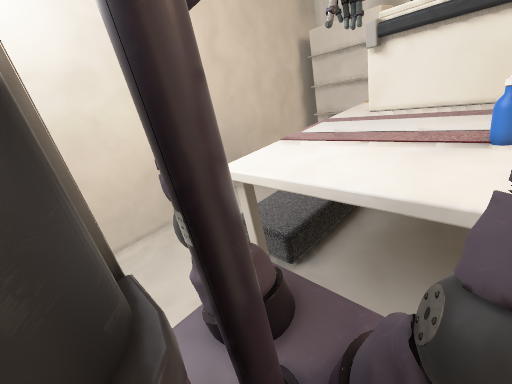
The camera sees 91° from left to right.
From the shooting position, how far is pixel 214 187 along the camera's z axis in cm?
18.3

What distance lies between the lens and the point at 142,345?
0.07m

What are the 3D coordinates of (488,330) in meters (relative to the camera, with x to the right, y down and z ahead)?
(0.137, 0.082, 0.147)

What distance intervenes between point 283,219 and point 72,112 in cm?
165.4

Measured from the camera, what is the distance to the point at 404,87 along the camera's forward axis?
136.3 cm

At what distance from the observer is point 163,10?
0.14 m

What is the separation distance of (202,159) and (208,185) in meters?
0.02

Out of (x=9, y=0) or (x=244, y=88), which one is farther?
(x=244, y=88)

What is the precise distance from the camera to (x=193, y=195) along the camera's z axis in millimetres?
180

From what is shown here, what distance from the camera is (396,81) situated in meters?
1.38

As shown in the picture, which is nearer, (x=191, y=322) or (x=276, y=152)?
(x=191, y=322)

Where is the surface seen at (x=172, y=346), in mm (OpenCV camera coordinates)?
(-25, 47, 75)

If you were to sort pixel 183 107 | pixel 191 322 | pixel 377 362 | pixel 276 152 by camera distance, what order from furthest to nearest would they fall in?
pixel 276 152 → pixel 191 322 → pixel 377 362 → pixel 183 107

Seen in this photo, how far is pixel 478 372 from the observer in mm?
145

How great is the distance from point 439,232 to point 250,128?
2070 millimetres

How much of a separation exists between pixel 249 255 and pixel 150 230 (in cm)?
228.8

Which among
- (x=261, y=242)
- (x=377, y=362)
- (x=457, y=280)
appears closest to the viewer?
(x=457, y=280)

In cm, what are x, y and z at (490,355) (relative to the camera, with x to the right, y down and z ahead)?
(13.4, 9.3, 14.3)

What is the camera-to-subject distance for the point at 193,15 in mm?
2241

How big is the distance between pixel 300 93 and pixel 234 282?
3.57 m

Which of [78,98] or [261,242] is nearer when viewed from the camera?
[261,242]

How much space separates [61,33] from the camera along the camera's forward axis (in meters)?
1.66

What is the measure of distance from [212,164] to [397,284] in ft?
4.59
